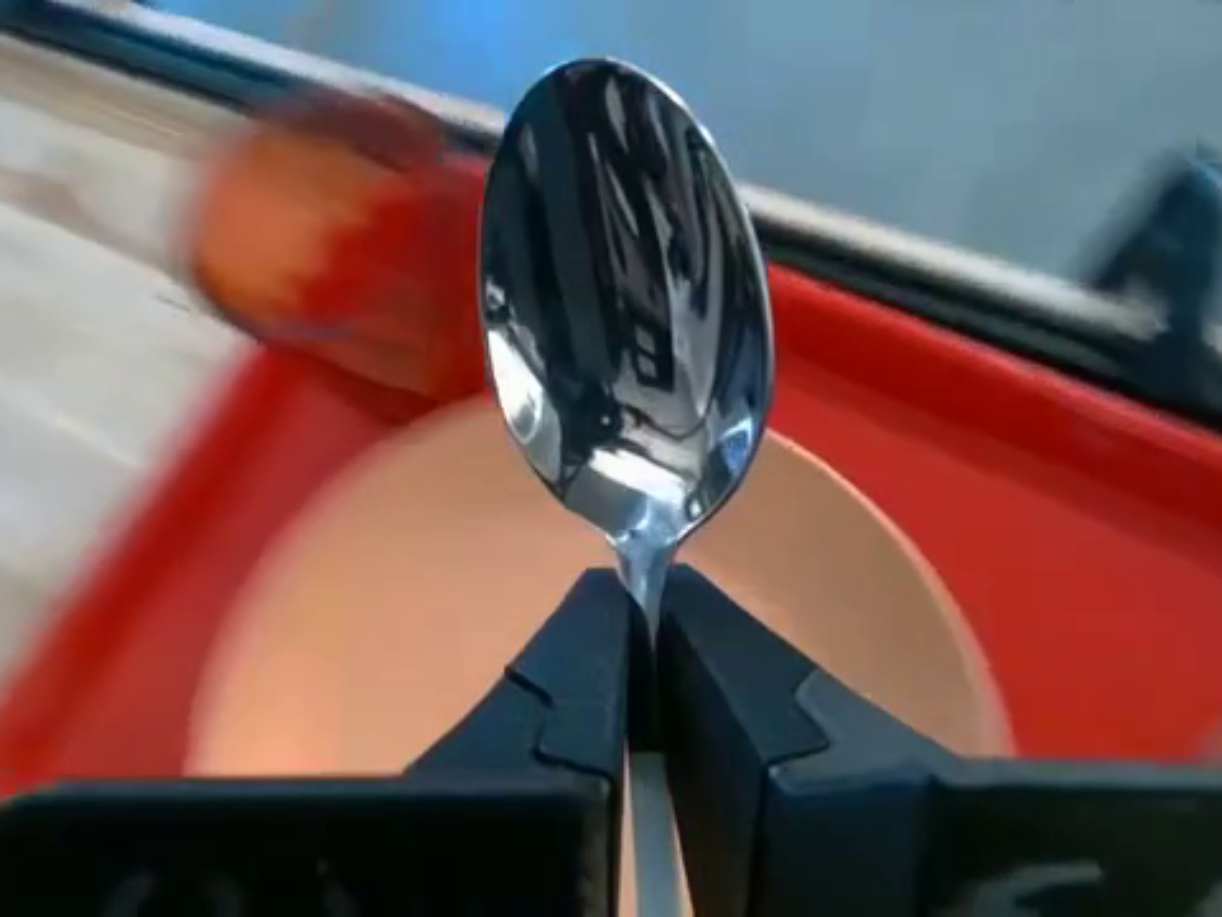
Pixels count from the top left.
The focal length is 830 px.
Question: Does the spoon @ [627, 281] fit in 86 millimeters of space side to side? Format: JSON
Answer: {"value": true}

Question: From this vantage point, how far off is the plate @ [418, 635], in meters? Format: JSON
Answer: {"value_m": 0.303}

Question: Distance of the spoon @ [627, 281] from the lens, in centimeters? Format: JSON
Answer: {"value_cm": 10.4}

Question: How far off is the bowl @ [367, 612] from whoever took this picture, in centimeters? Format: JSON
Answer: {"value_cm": 29.5}

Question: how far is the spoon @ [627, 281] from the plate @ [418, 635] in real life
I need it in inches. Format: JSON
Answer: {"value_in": 8.9}

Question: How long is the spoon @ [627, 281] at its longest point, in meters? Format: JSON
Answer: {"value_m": 0.073}

